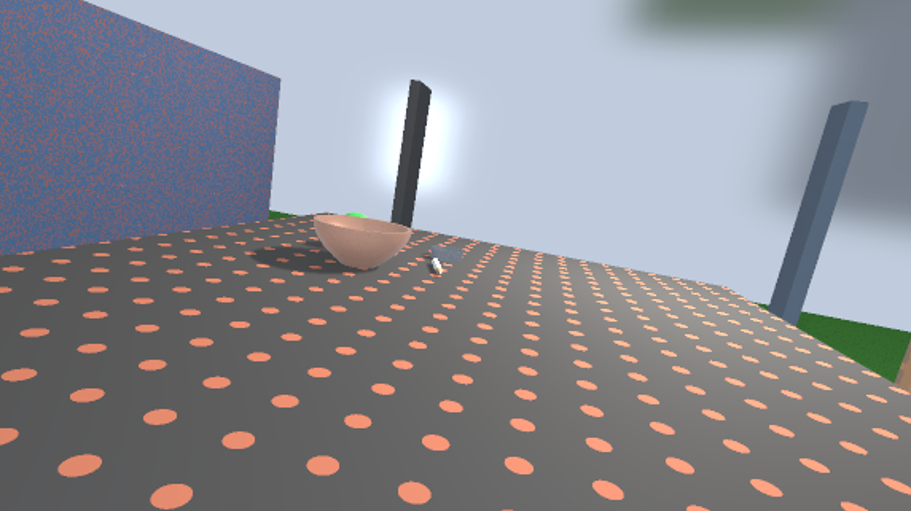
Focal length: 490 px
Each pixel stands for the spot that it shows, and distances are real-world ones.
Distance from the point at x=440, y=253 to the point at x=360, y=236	21.1 cm
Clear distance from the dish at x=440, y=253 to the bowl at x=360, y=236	9.9 cm
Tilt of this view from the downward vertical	80°
